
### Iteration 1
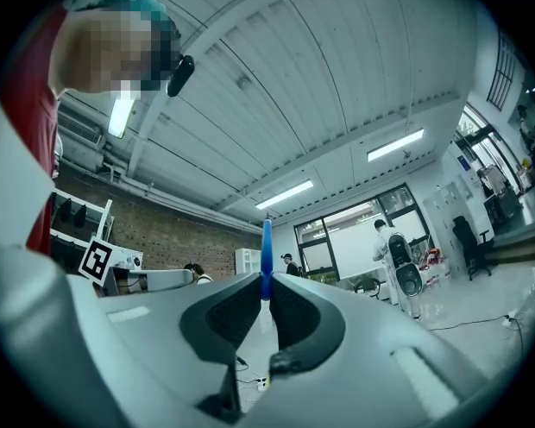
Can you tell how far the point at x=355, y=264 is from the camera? ~2.8 metres.

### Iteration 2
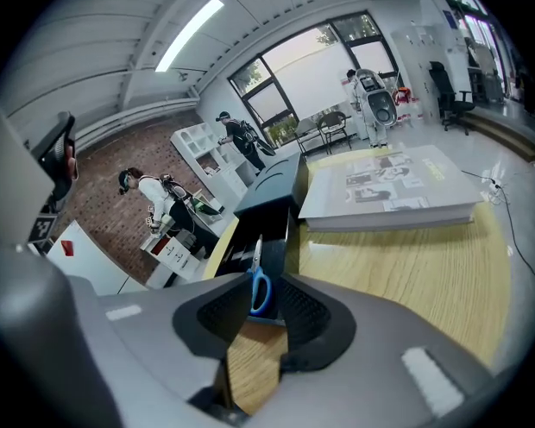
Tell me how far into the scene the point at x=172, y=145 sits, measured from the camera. ~2.0 metres.
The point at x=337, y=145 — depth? ~2.3 metres.
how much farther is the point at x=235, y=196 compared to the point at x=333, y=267 ~2.4 metres.
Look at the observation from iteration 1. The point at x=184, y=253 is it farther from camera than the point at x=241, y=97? Yes.
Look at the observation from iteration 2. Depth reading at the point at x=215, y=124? ~2.7 metres.
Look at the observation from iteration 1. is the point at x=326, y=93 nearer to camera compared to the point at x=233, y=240 Yes.
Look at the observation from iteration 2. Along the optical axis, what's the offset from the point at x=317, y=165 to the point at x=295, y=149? ~2.4 metres.
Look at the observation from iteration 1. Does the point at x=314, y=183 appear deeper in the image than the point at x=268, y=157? Yes.
